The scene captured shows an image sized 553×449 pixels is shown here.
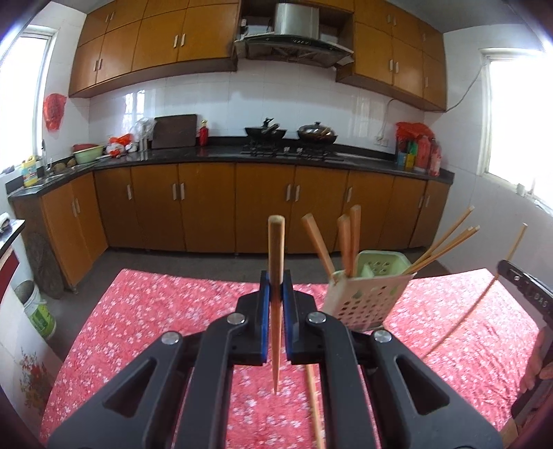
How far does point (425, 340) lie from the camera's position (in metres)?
0.305

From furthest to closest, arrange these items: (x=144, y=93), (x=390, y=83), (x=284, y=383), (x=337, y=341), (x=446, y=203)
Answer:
(x=446, y=203)
(x=144, y=93)
(x=390, y=83)
(x=284, y=383)
(x=337, y=341)

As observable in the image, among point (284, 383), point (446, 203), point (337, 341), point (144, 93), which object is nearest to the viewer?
point (337, 341)

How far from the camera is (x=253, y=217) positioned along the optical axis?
57.36 inches

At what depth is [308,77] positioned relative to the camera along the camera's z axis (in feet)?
5.067

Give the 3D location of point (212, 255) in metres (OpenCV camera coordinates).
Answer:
(-0.499, 0.231, 1.611)

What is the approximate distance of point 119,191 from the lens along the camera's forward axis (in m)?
1.241

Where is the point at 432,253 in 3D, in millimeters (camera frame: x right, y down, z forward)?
(233, 42, 253)

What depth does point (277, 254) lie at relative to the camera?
0.332 ft

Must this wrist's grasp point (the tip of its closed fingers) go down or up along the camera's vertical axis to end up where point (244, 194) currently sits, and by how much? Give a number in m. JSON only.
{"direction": "up", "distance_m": 0.238}

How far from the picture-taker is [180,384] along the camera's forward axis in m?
0.052

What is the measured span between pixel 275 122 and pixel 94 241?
1826mm

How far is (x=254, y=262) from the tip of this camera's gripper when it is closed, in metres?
1.480

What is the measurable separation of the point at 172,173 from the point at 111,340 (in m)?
1.202

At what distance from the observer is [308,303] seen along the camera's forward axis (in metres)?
0.091

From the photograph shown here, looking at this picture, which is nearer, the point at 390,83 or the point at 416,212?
the point at 390,83

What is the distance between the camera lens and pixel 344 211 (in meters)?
1.507

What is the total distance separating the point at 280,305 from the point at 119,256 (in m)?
1.836

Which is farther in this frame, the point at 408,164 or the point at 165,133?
the point at 408,164

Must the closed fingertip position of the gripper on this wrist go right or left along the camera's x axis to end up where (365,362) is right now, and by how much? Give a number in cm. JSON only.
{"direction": "right", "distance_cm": 3.4}

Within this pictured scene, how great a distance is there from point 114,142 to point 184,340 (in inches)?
84.68

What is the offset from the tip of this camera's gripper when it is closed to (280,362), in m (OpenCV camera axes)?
(0.008, 0.182, 0.156)

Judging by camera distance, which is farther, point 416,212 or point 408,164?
point 408,164

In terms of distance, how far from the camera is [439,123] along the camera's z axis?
152.4cm

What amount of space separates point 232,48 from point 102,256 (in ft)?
6.319

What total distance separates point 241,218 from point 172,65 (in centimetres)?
131.1

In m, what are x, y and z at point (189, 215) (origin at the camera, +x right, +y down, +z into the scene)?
(-0.600, -0.069, 1.394)
